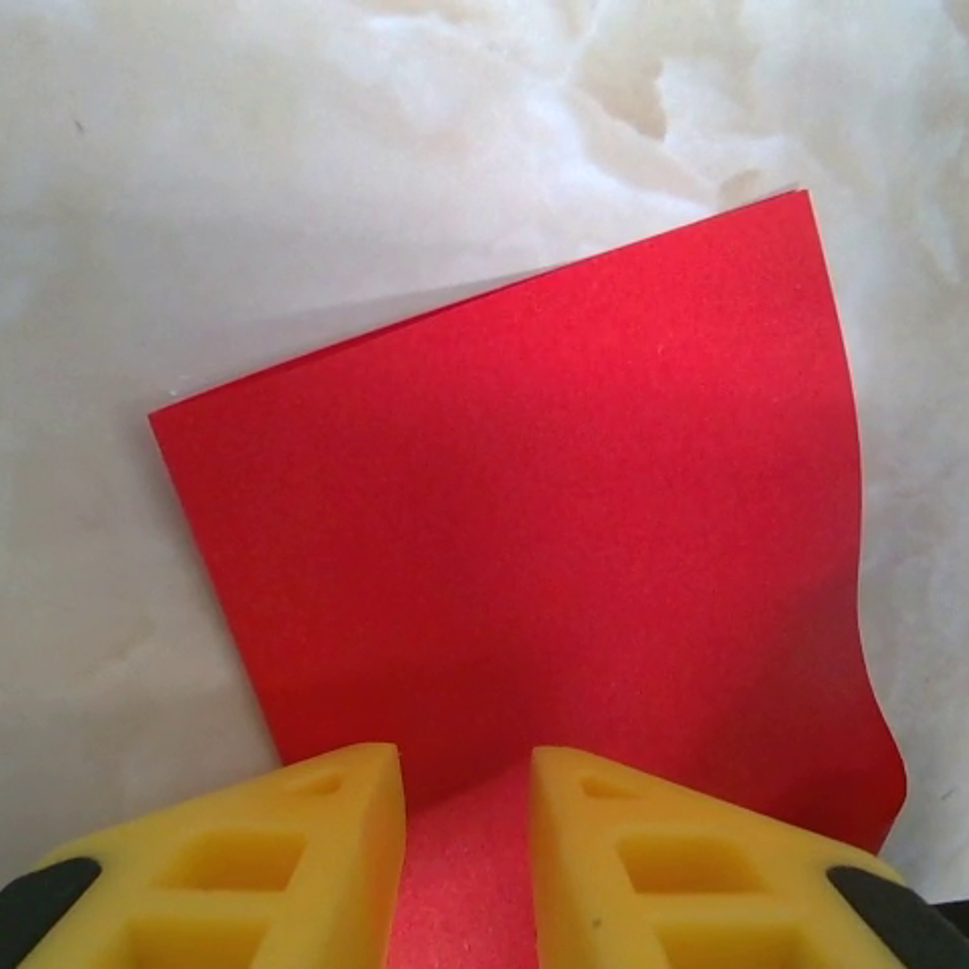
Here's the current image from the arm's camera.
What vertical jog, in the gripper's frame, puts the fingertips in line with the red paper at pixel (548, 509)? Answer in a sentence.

In the end effector's frame, the vertical correction needed to align with the red paper at pixel (548, 509) is 2.6cm up.

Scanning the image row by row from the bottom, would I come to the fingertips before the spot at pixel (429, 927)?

No.

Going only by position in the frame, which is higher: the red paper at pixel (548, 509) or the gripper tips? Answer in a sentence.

The red paper at pixel (548, 509) is higher in the frame.

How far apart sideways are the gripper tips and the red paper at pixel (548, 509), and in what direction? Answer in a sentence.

The arm's lateral step to align the jaws with the red paper at pixel (548, 509) is 1.0cm to the right.

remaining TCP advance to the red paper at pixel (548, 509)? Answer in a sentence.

Measured along the approach axis, the fingertips are short of the red paper at pixel (548, 509) by 1.9cm.

